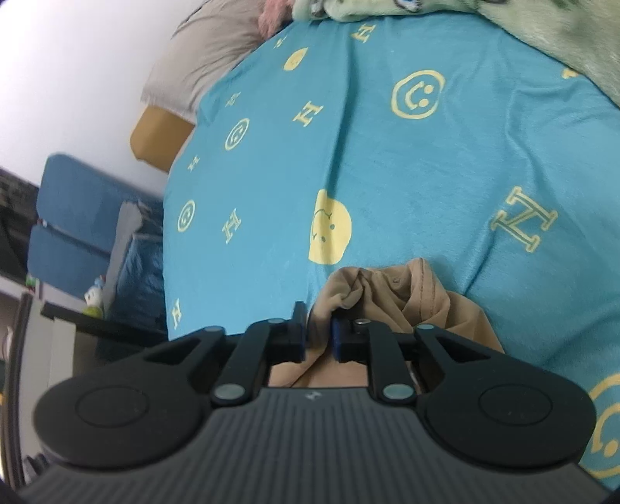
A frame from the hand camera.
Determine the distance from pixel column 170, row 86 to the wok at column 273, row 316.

not in view

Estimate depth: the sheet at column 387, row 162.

about 27.4 centimetres

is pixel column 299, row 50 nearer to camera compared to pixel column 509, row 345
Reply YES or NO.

NO

